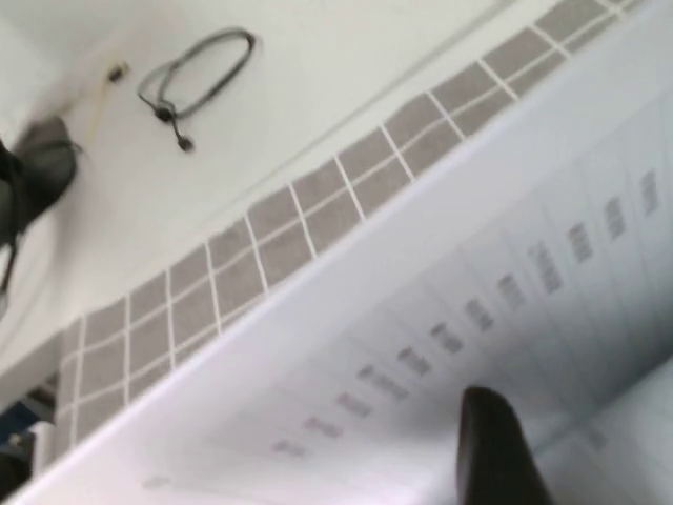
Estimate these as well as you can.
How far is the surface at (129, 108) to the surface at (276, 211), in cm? Roughly 37.4cm in a straight line.
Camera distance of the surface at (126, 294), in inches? Estimated at 20.3in.
